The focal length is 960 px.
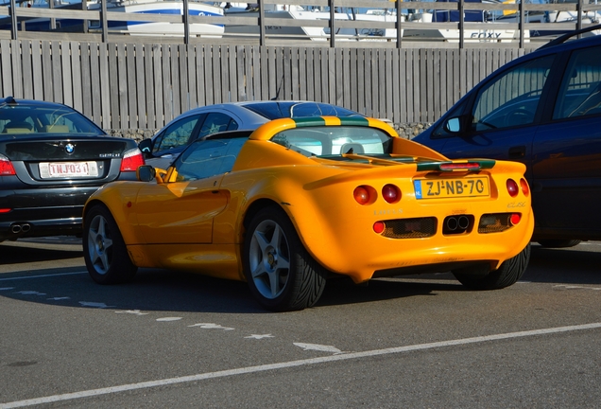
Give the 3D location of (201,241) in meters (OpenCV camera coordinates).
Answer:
(-0.70, 0.26, 6.78)

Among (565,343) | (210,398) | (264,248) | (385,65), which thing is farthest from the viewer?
(385,65)

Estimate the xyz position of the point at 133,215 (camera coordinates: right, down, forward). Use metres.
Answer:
(-1.30, 0.08, 7.48)

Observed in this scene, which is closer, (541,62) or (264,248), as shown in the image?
(264,248)

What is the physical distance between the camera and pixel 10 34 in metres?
15.9

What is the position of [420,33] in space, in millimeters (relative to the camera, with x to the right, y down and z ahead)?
(4324, -6169, 34719)

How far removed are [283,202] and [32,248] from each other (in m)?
5.96

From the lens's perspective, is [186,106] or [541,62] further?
[186,106]

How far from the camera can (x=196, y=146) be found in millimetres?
7309

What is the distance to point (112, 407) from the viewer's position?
407 cm

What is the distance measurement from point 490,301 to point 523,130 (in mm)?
2000

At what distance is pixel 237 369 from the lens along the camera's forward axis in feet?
15.2

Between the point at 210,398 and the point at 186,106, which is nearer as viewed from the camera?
the point at 210,398

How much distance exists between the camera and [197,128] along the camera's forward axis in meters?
10.7

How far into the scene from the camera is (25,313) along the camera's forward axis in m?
6.44

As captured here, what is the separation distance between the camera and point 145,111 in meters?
16.8

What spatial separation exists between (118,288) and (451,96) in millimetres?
13008

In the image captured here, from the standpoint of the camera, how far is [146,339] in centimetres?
543

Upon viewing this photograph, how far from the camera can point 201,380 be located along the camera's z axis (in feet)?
14.6

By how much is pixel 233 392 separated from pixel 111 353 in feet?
3.67

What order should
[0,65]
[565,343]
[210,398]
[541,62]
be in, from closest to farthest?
[210,398], [565,343], [541,62], [0,65]

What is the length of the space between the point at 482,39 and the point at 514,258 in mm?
16350

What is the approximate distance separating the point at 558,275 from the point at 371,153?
6.05ft
